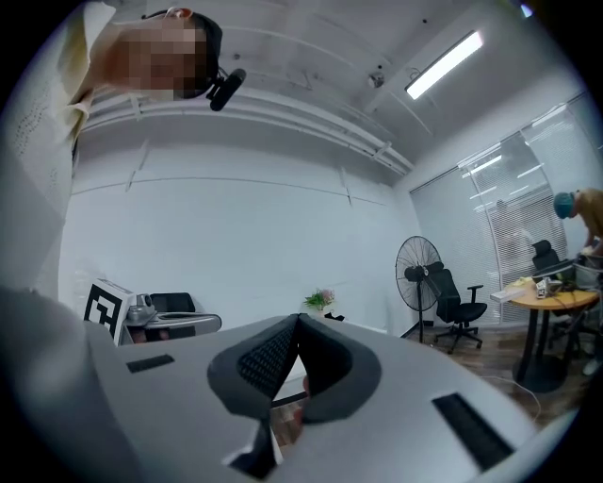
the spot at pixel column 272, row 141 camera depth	152.0cm.
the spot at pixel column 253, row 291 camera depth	104.4cm.
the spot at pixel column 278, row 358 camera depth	7.7cm.
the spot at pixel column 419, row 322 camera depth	116.1cm.
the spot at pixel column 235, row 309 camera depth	95.2cm.
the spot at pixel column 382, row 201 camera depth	212.3cm.
